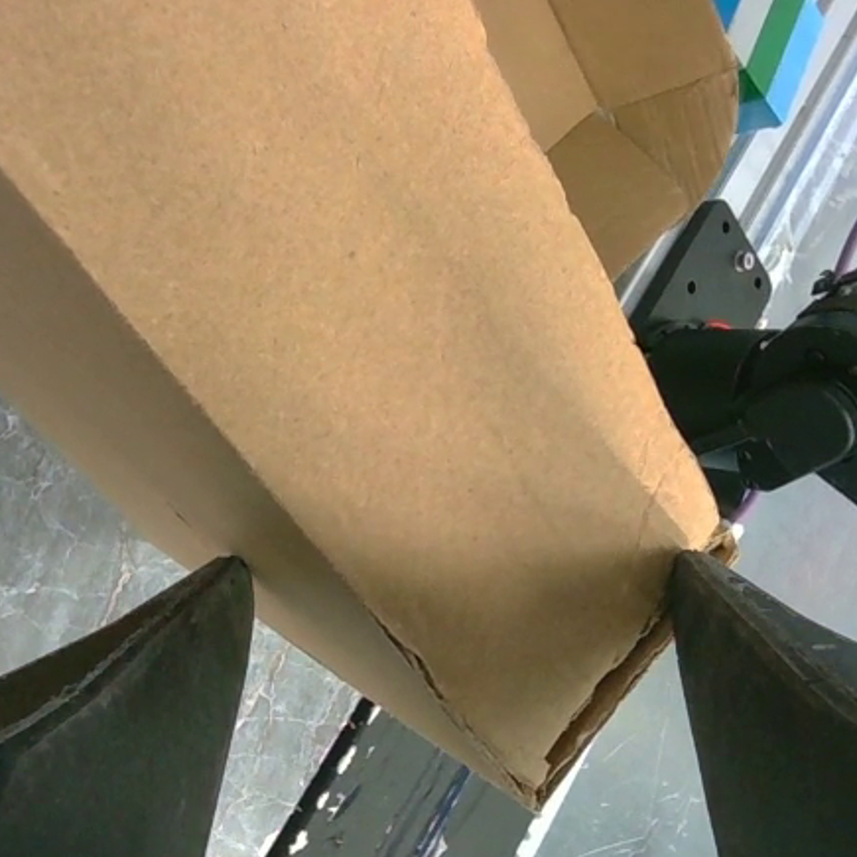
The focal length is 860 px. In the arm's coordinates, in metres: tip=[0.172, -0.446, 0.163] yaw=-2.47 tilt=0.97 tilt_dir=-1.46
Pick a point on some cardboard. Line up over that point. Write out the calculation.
Cardboard: at (201, 196)
Going straight down, the gripper lands at: (457, 565)
Error right in the picture ≈ -0.053 m
Error up in the picture ≈ 0.054 m
Picture right, in the arm's axes = (cos(yaw), sin(yaw)) = (cos(-2.47), sin(-2.47)) = (-0.783, -0.622)
Picture up, in the arm's axes = (-sin(yaw), cos(yaw)) = (0.622, -0.783)
Move = error right · picture right + error up · picture up = -0.053 · (-0.783, -0.622) + 0.054 · (0.622, -0.783) = (0.075, -0.009) m
Target = tip + move = (0.172, -0.446) + (0.075, -0.009) = (0.247, -0.455) m
Distance to move = √(0.075² + (-0.009)²) = 0.076 m
Already lined up (within 0.02 m)? 0.076 ≥ 0.02, so no
